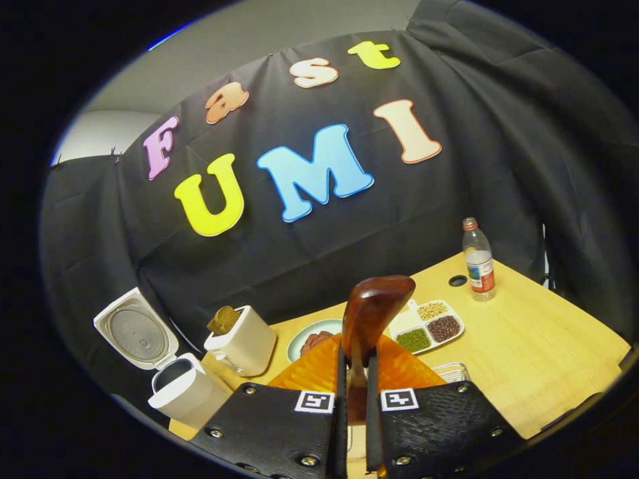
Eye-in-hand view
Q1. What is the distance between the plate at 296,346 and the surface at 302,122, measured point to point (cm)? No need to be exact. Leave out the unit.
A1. 89

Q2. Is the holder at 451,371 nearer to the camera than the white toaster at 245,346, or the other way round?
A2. holder

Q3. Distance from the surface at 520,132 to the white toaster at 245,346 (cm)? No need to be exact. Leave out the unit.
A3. 117

